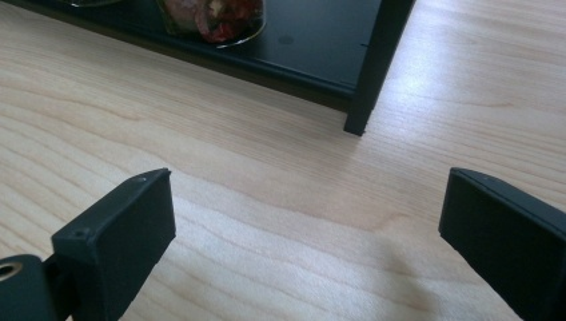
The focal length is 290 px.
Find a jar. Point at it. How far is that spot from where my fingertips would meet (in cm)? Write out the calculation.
Where the fingertips would meet: at (305, 177), depth ≈ 11.2 cm
Jar: at (224, 22), depth ≈ 16.4 cm
Forward = object depth - fingertip depth = 16.4 - 11.2 = 5.2 cm
Right of the fingertips ≈ -4.1 cm
Down from the fingertips ≈ -8.5 cm
Straight-line distance = sqrt(forward^2 + right^2 + down^2) = sqrt(5.2^2 + (-4.1)^2 + (-8.5)^2) = 10.8 cm
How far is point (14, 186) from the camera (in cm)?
12.5
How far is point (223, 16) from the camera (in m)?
0.162
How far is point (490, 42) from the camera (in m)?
0.204
